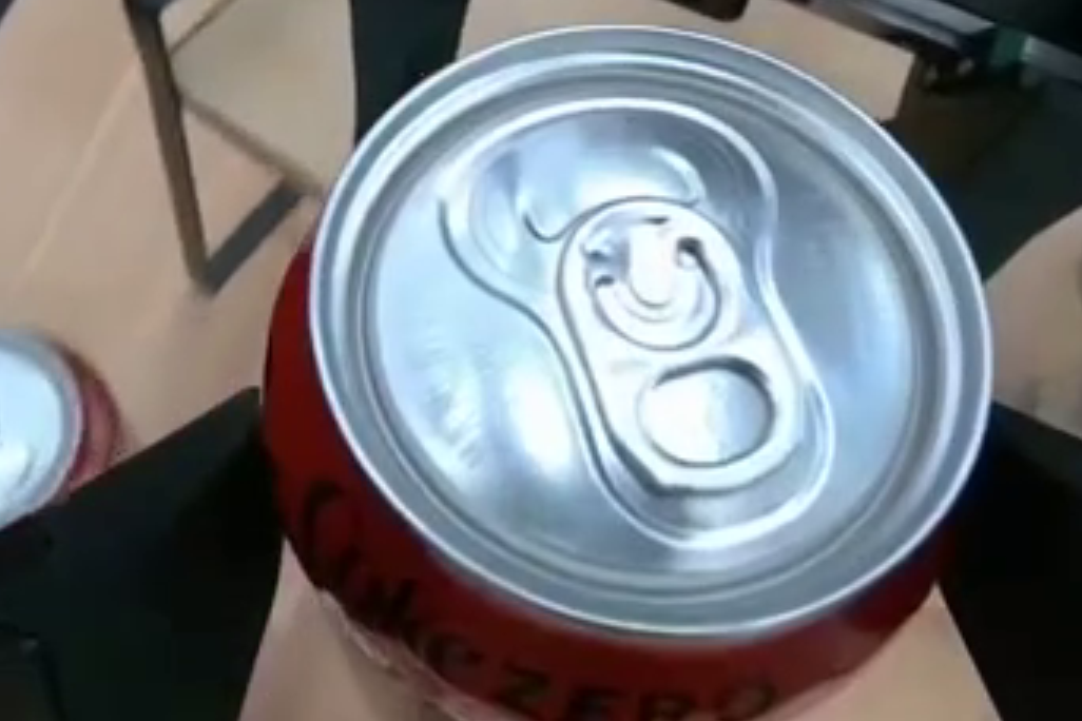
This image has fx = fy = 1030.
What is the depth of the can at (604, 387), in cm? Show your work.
True size ≈ 6.1 cm
Edge pixels: (267, 387), (988, 387)
Apparent size = 988 − 267 = 721 px
Depth = focal length × true size ÷ apparent size = 1030 × 6.1 ÷ 721 = 8.7 cm
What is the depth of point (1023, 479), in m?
0.085
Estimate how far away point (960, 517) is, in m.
0.091
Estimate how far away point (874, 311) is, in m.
0.089
